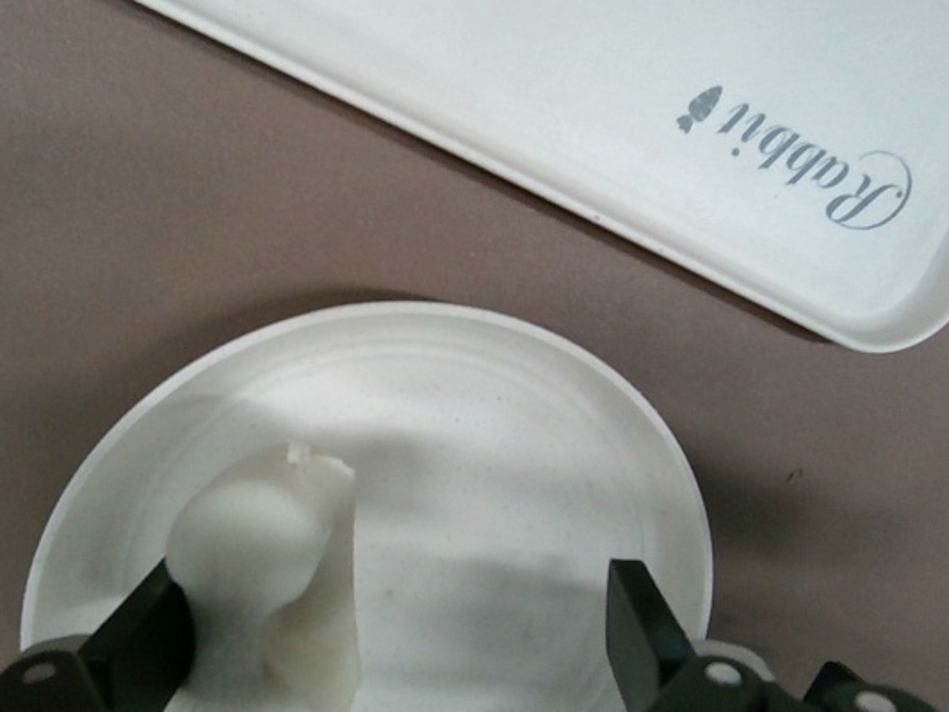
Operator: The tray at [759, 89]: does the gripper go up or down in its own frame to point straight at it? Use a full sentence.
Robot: For pointing at the tray at [759, 89], the required vertical shift in the gripper's own frame is up.
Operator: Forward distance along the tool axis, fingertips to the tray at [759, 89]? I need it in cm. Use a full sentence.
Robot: The tray at [759, 89] lies ahead of the gripper tips, along the gripper axis, by 4.8 centimetres.
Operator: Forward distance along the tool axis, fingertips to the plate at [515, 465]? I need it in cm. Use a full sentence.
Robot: The plate at [515, 465] lies ahead of the gripper tips, along the gripper axis, by 4.6 centimetres.
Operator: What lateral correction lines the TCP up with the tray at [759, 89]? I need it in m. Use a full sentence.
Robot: Relative to the jaws, the side-to-side position of the tray at [759, 89] is 0.102 metres to the right.
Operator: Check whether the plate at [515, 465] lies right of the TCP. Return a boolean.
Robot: true
